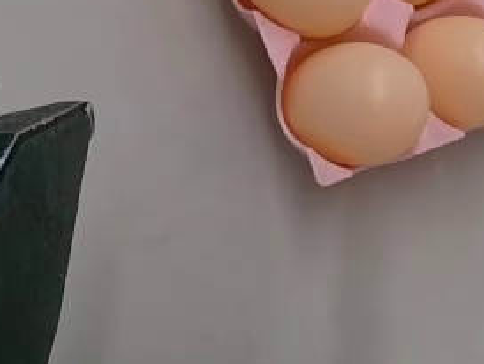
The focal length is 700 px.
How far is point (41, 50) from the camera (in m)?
0.22
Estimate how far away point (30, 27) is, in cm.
22.0
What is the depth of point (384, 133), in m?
0.21
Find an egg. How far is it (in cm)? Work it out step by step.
Pixel: (354, 99)
Edge pixels: (283, 105), (428, 105)
Span in pixels = 428 - 283 = 145 px
Actual span: about 4.4 cm
Distance = focal length * actual span / span in pixels = 700 * 4.4 / 145 = 21.2 cm
